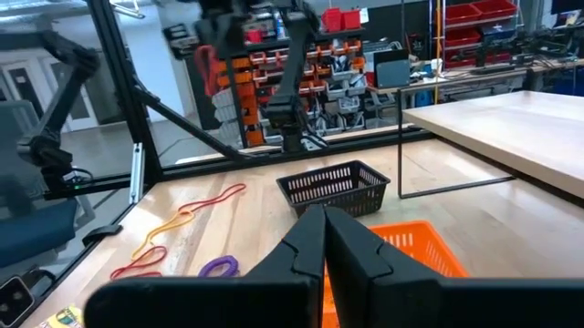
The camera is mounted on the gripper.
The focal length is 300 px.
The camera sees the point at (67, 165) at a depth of 0.717m.
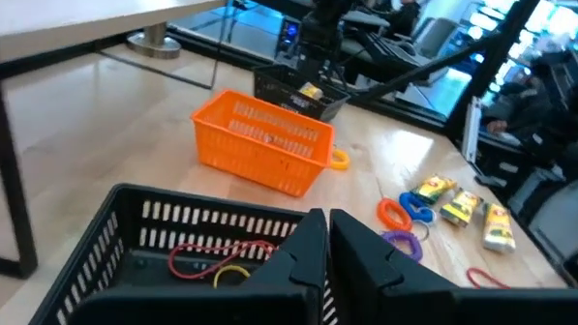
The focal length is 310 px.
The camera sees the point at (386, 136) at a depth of 0.620m.
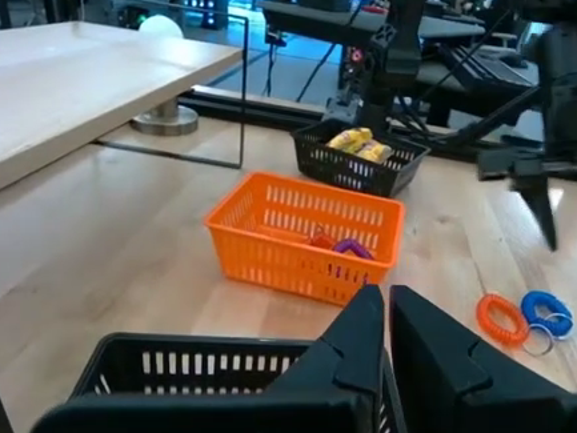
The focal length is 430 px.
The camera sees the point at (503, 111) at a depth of 0.666m.
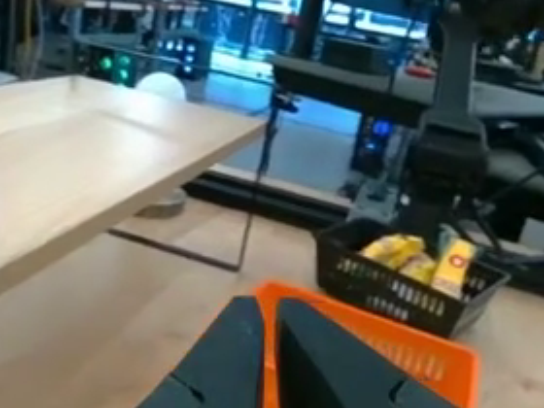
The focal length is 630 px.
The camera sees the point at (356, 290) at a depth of 0.585m.
